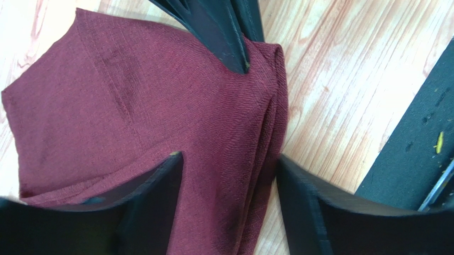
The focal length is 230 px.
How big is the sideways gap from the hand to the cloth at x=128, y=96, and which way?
Seen from the wrist camera, the cloth at x=128, y=96 is offset from the fingertips by 90 millimeters to the left.
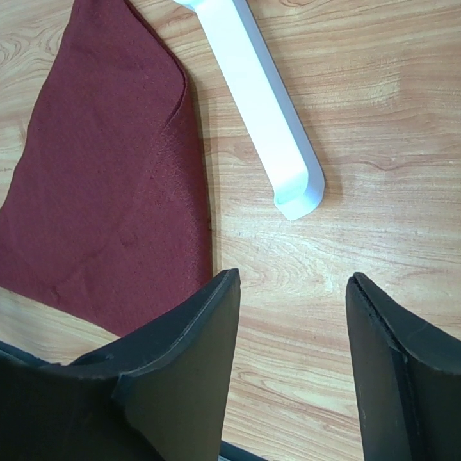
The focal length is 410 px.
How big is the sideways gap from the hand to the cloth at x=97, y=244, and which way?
Seen from the wrist camera, the cloth at x=97, y=244 is offset from the fingertips by 203 millimeters to the left.
